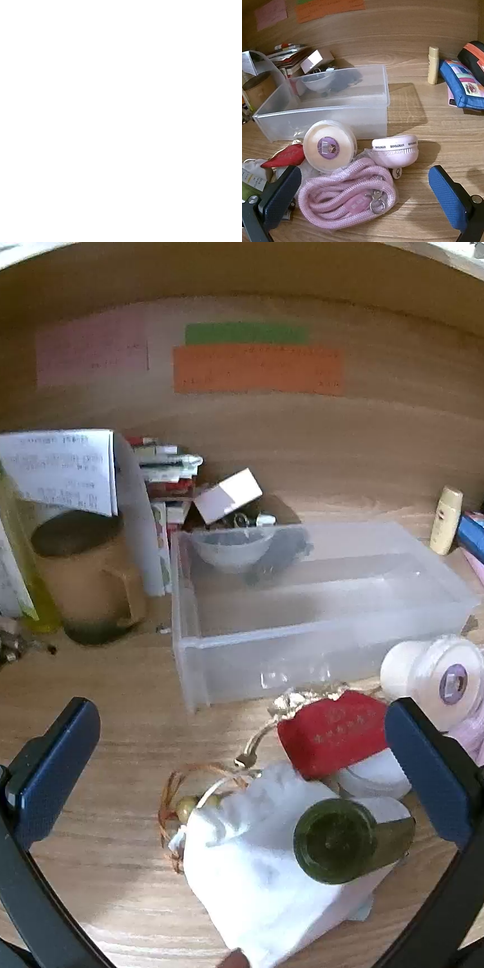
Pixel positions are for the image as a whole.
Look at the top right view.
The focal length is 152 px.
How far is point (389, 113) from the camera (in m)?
0.307
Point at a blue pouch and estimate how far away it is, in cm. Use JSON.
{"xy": [470, 89], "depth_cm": 23.3}
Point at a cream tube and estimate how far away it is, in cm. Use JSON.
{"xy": [432, 66], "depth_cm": 33.4}
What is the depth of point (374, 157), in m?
0.179
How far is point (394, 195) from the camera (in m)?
0.161
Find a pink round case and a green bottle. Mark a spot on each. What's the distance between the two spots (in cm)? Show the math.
Pink round case: pixel (395, 152), depth: about 17.2 cm
Green bottle: pixel (246, 182), depth: about 15.6 cm
Gap across the image: about 20.9 cm
Depth gap = 17.2 - 15.6 = 1.6 cm
Straight-line distance = sqrt(gap across the image^2 + depth gap^2) = sqrt(20.9^2 + 1.6^2) = 21.0 cm
